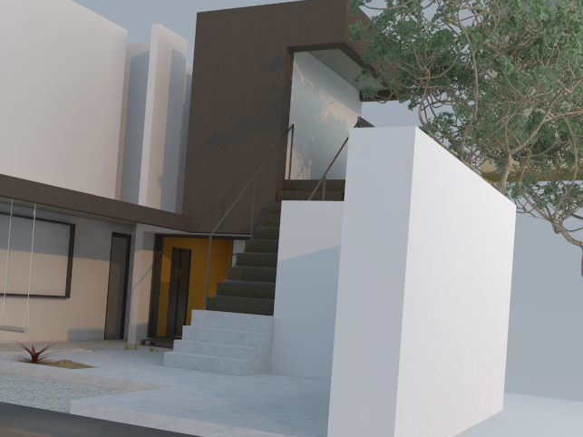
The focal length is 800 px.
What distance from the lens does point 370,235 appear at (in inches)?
223

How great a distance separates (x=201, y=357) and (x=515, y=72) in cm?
540

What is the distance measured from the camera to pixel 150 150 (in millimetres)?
14454

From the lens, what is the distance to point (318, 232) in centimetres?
1020

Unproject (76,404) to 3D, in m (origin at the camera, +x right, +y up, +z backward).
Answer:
(-1.80, -1.56, -6.55)

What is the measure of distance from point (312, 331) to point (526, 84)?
161 inches

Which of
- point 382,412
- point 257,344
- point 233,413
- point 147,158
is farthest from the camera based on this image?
point 147,158

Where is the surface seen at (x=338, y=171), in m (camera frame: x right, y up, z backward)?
(0.89, 0.88, -15.39)

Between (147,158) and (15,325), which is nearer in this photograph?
(15,325)

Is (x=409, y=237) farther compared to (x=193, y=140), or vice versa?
(x=193, y=140)

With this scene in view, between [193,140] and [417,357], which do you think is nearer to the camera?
[417,357]

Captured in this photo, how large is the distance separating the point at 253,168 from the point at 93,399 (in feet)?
22.7

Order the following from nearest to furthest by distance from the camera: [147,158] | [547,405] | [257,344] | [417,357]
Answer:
[417,357] → [257,344] → [147,158] → [547,405]

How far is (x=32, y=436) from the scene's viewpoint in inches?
339

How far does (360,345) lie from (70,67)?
9.75m

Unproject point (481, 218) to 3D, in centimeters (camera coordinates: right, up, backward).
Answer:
(180, 0, -772)

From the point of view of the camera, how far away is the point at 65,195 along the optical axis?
35.1ft

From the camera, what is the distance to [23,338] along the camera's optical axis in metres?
12.7

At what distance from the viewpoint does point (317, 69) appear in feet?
47.1

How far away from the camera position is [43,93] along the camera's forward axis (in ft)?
42.9

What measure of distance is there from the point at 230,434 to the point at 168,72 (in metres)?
10.1

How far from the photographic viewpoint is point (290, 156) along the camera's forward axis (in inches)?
527

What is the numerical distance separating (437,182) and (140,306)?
29.8 feet
